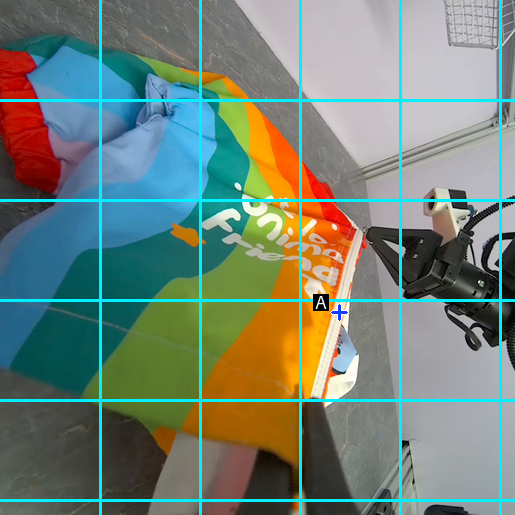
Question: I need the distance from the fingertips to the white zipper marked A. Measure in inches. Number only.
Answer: 1.9

